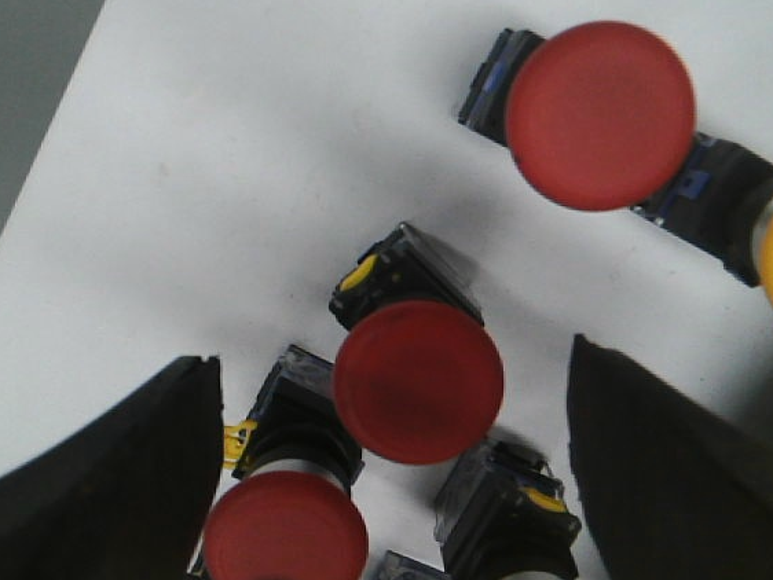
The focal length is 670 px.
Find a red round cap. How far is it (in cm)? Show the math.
Pixel: (601, 99)
Edges: (506, 116), (695, 116)
Size in pixels = 695 - 506 = 189 px
Physical size ≈ 3.8 cm
Distance = focal length × physical size / size in pixels = 670 × 3.8 / 189 = 13.5 cm
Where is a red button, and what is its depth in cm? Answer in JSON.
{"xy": [286, 527], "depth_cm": 15.6}
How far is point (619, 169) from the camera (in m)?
0.14
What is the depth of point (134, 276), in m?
0.22
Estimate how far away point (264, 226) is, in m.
0.22
